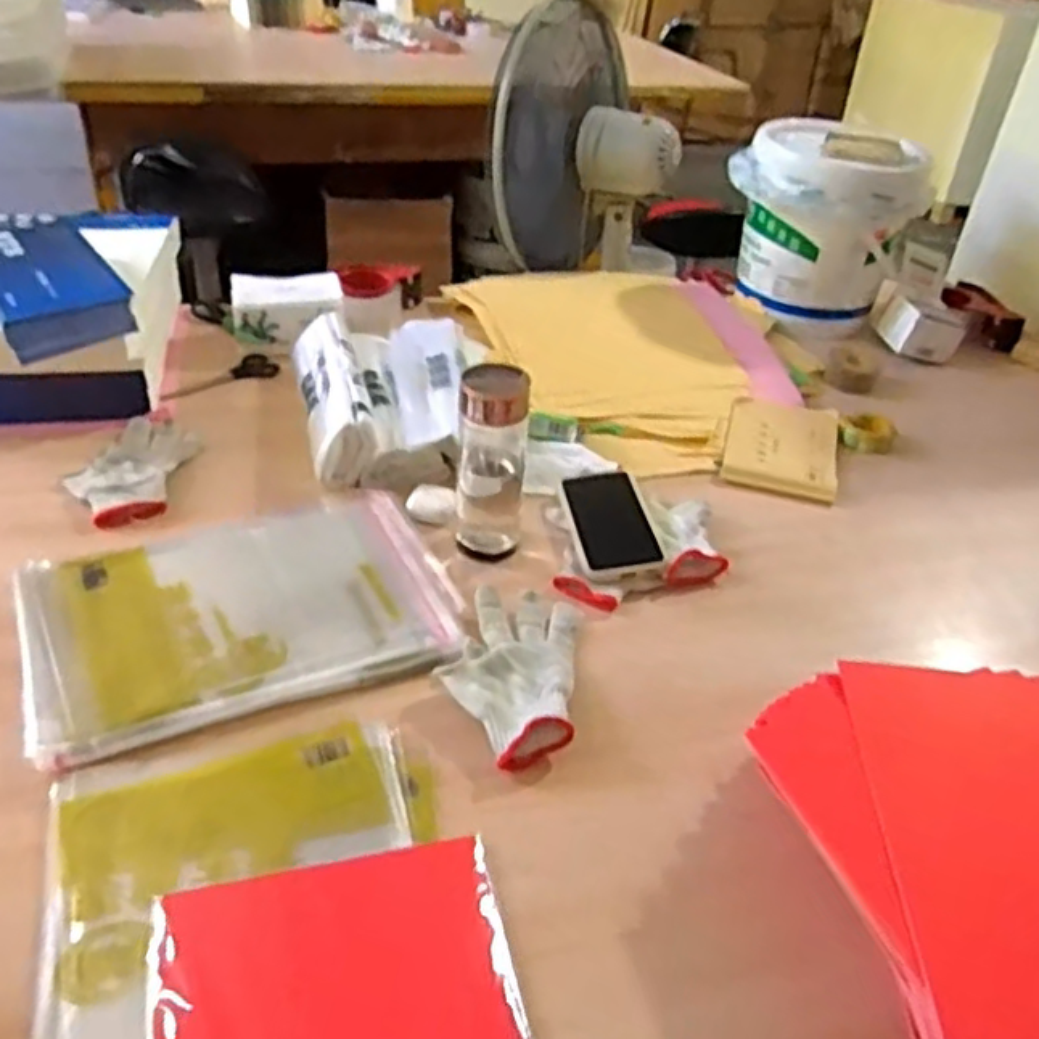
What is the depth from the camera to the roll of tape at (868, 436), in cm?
115.0
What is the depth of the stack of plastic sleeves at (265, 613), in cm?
81.9
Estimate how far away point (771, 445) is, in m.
1.09
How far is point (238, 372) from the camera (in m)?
1.15
